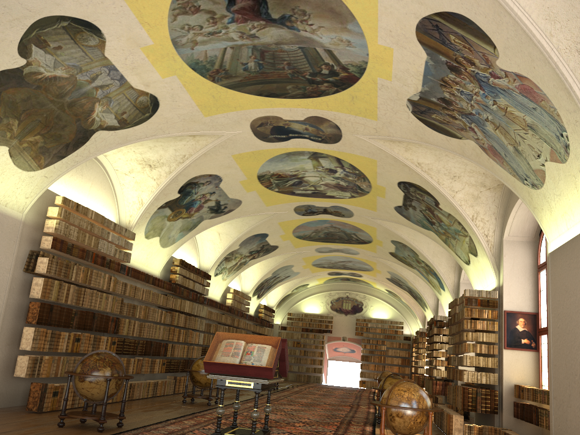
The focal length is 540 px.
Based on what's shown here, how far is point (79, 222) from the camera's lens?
13.4 meters

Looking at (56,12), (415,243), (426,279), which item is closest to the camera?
(56,12)

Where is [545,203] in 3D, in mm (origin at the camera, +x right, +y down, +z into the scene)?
(4693, -252, 9884)

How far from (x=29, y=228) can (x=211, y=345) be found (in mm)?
5630

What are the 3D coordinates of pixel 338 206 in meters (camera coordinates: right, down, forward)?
(1.90, -0.44, 20.97)

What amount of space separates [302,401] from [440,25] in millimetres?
15953

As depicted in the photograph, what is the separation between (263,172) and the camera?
57.6 feet

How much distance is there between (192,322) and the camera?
71.6 feet

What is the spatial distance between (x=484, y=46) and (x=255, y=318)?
2665 centimetres

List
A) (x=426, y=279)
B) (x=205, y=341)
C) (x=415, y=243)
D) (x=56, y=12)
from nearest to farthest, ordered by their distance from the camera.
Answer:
1. (x=56, y=12)
2. (x=415, y=243)
3. (x=205, y=341)
4. (x=426, y=279)

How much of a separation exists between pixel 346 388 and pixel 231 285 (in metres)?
11.3

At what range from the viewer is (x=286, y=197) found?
2017 centimetres

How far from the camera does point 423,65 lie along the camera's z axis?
968 cm

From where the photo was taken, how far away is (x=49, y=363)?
487 inches

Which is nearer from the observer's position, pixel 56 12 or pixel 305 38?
pixel 56 12

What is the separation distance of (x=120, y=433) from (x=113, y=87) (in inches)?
268

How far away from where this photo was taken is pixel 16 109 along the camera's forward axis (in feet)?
34.2

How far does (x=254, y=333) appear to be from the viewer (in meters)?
35.3

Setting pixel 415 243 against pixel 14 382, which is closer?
pixel 14 382

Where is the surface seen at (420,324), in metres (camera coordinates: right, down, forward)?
(9.15, 7.47, 37.66)

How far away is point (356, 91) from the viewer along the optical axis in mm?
11745

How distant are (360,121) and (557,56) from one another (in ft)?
20.3

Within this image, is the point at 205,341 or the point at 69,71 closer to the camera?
the point at 69,71
